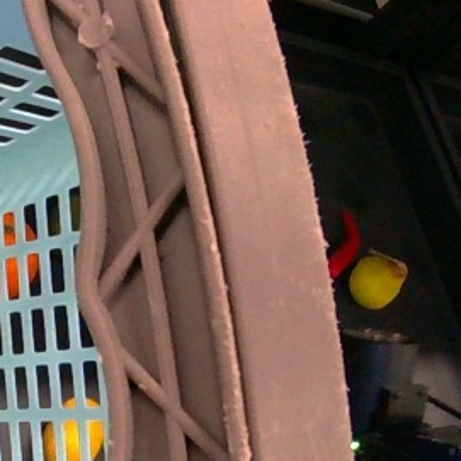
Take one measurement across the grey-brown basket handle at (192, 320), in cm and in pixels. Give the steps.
Physical size: about 2.6 cm
Endpoints: (90, 335), (333, 301)
Apparent size = sqrt((333 - 90)^2 + (335 - 301)^2) = 245 px
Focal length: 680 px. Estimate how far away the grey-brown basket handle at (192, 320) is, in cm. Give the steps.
Depth = focal length * physical size / apparent size = 680 * 2.6 / 245 = 7.2 cm
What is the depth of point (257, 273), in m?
0.070
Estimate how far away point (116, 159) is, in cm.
7.7
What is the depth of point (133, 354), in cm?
7.5
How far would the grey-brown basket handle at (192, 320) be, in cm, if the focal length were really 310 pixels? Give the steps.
Depth = focal length * physical size / apparent size = 310 * 2.6 / 245 = 3.3 cm
